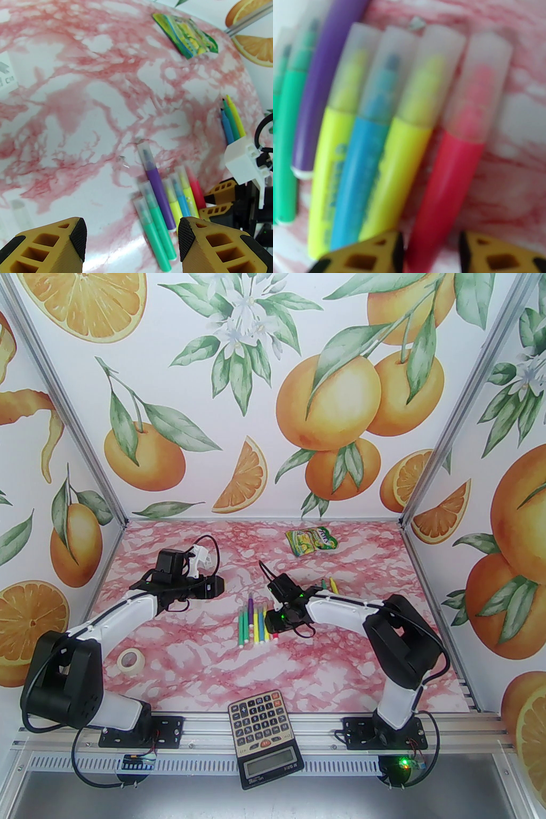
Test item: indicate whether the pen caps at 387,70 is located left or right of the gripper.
left
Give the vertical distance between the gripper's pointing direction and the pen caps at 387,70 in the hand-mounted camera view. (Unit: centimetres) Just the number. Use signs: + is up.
+6.8
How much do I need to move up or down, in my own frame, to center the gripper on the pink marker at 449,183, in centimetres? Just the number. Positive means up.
+3.2
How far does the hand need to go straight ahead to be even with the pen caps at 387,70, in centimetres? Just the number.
2.4
